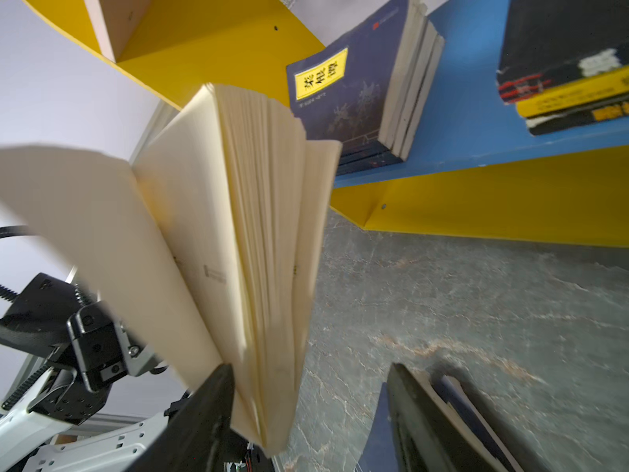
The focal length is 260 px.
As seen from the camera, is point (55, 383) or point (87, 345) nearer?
point (87, 345)

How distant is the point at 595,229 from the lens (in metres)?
0.225

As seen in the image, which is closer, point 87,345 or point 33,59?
point 87,345

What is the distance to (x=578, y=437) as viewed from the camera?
0.199 meters

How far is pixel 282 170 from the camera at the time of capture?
100 millimetres

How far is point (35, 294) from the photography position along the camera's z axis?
0.825 feet

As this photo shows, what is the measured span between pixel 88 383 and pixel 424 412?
269 mm

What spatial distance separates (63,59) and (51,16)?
15.83 inches

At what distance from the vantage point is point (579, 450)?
0.644 feet

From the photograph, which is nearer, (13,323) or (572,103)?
(572,103)

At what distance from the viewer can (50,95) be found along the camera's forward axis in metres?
0.515

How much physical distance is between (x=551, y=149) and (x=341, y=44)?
232mm

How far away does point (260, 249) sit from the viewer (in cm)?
9.5

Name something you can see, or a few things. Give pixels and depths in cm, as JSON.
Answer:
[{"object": "pages", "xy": [246, 246], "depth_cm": 9.2}, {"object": "black book", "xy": [589, 60], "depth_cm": 11.3}]

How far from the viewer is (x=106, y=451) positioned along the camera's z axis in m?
0.395

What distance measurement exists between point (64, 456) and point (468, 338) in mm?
565

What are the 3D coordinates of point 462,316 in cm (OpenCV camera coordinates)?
(16.0, 8.0, 29.2)

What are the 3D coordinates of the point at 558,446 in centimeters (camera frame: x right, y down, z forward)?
(18.1, 14.7, 20.5)
